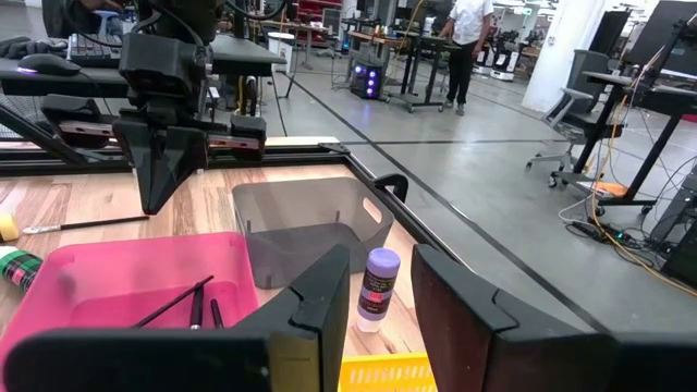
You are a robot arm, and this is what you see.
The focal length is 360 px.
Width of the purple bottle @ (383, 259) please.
The purple bottle @ (383, 259) measures 1.2 inches across.
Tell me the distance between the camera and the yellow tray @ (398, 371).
The distance from the camera to the yellow tray @ (398, 371) is 12.2 inches.
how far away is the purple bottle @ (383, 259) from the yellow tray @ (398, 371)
Taking depth into account, the yellow tray @ (398, 371) and the purple bottle @ (383, 259) are 4.1 inches apart.
